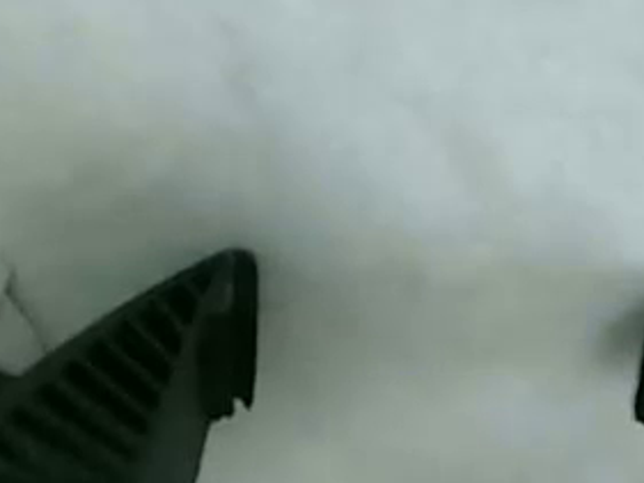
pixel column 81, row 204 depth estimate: 14 cm.
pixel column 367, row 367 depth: 15 cm.
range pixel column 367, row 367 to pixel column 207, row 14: 6 cm.
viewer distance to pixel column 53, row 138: 14 cm.
